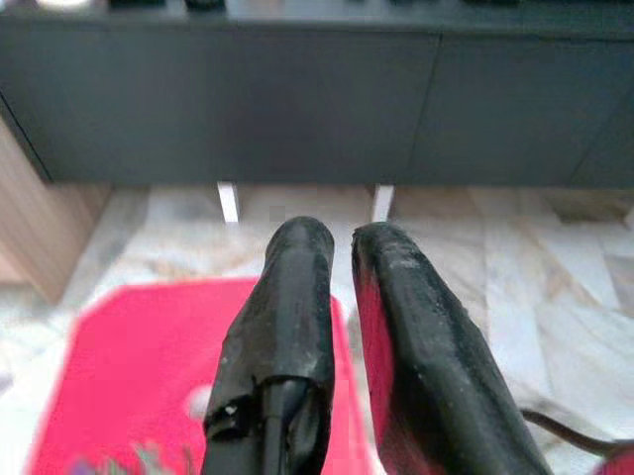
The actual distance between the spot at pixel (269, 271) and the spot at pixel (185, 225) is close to 107.2 cm.
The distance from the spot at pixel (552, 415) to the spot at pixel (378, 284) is 91.2 cm.
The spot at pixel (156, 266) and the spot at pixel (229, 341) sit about 99.8 cm from each other.
